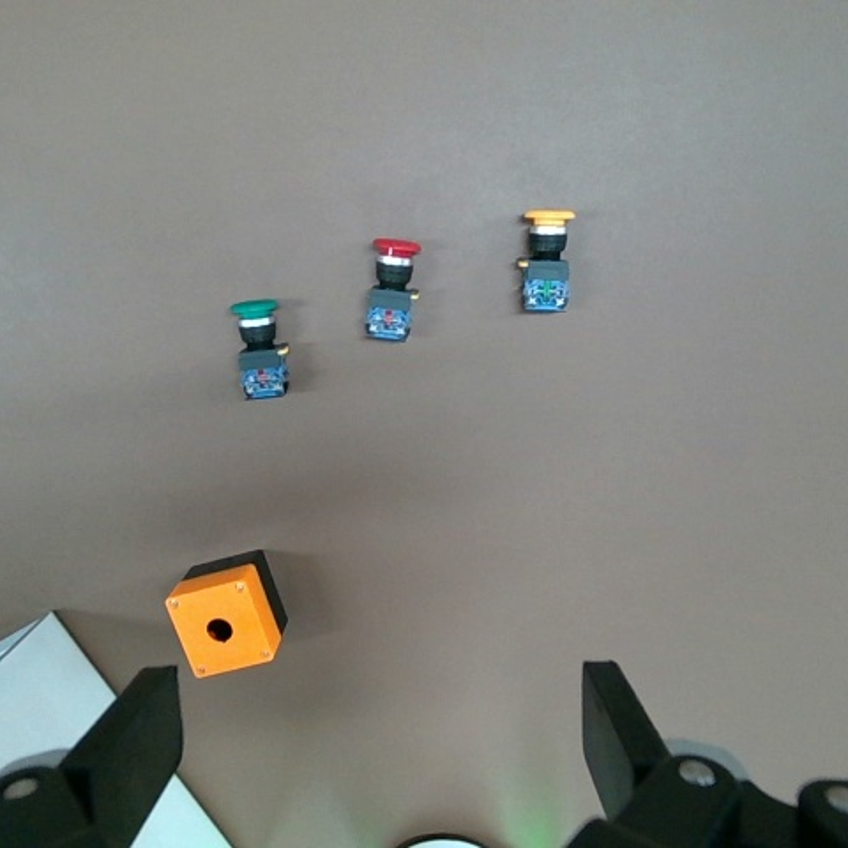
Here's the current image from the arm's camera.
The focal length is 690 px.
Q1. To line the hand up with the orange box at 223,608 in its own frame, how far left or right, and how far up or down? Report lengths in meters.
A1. left 0.154 m, then down 0.137 m

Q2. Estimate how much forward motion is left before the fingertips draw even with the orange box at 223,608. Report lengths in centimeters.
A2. 39.0 cm

